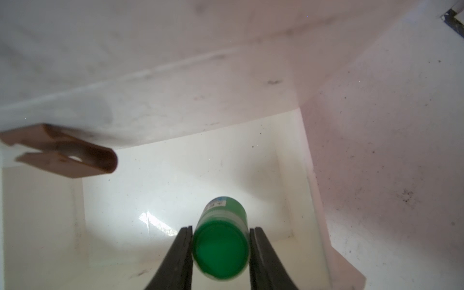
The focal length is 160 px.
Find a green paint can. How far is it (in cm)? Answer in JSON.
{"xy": [221, 236], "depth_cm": 8.0}
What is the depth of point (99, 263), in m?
0.19
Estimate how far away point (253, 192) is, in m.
0.18
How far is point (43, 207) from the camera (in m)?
0.16
